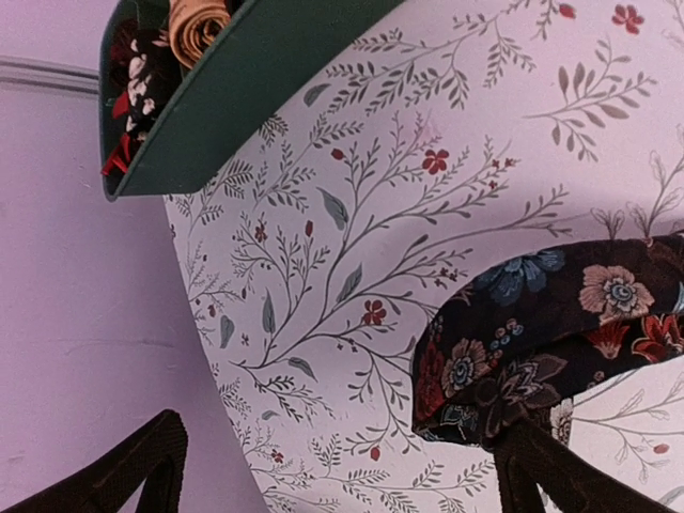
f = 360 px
Relative to my fingers, the green compartment tray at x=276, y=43 is on my left.
The side of the gripper that the small roll is on is the left.
In camera coordinates, the green compartment tray has a depth of 7 inches.
The up/down offset of the green compartment tray from the tool axis, in the gripper's frame, is 4 inches up.
In the eye-in-hand camera, the up/down gap between the gripper's aim and the small roll is 5 inches up.
